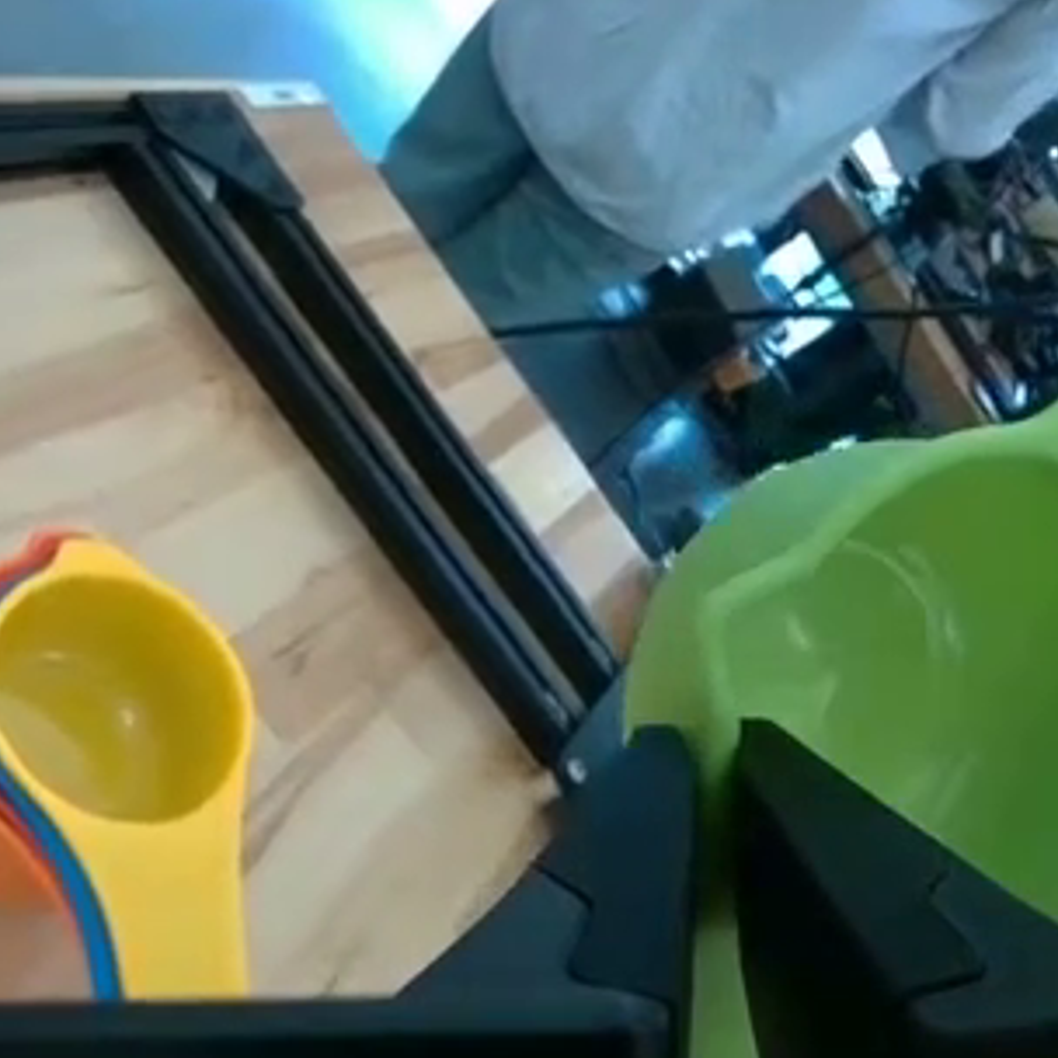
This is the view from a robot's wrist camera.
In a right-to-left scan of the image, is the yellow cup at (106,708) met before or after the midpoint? after
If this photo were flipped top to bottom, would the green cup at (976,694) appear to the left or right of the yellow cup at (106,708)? right
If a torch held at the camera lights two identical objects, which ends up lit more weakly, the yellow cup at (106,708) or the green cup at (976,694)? the yellow cup
